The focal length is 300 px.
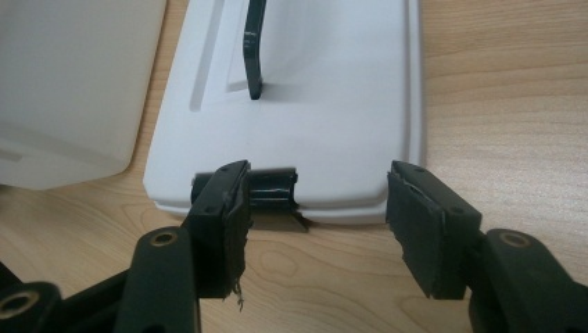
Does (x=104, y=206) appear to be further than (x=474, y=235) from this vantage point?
Yes

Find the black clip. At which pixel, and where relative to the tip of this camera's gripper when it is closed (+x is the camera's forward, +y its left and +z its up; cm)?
(273,189), offset (4.0, 1.9, -0.5)

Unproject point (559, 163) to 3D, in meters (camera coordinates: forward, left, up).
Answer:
(0.129, -0.114, 0.001)

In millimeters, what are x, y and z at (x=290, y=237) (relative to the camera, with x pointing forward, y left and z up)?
(175, 2, -42)

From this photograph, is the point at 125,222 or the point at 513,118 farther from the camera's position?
the point at 125,222

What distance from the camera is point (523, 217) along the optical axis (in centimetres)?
12.9

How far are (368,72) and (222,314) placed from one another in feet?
0.533

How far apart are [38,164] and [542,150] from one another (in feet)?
1.068

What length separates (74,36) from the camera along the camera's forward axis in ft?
0.744

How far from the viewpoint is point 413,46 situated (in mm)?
153

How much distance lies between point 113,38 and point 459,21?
265mm

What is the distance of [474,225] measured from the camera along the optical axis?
6.9 cm

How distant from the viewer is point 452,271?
0.238 feet

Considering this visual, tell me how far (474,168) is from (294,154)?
8.7cm

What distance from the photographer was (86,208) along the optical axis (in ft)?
0.927

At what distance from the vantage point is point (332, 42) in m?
0.168

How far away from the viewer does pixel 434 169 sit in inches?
5.97

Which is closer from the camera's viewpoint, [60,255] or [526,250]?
[526,250]
